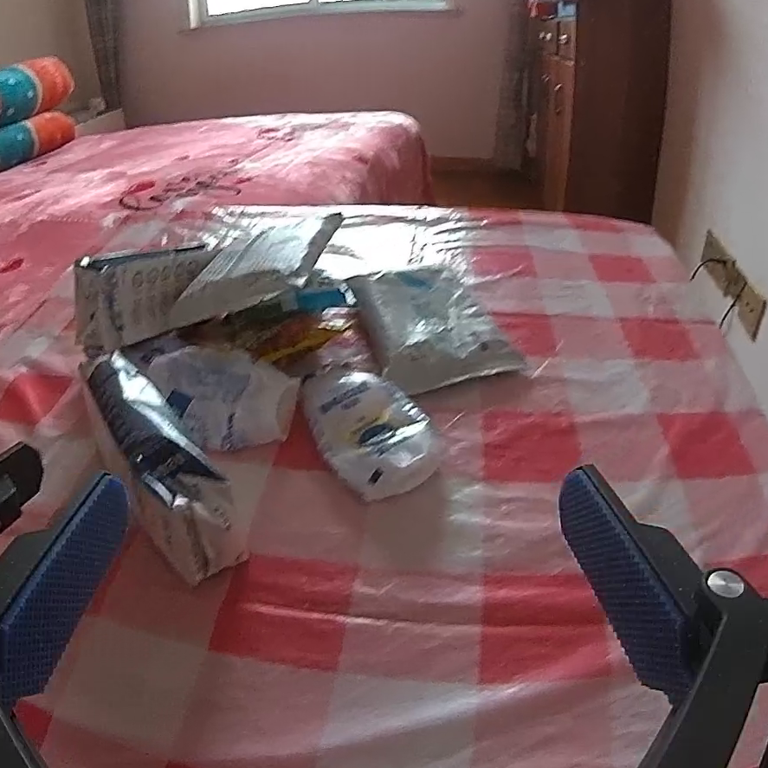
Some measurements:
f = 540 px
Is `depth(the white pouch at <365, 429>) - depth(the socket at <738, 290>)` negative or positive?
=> negative
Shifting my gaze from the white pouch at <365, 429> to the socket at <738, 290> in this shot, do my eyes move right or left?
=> right
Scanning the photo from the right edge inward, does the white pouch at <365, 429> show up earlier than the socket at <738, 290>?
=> no
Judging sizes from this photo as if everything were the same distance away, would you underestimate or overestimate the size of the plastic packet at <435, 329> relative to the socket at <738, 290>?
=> overestimate
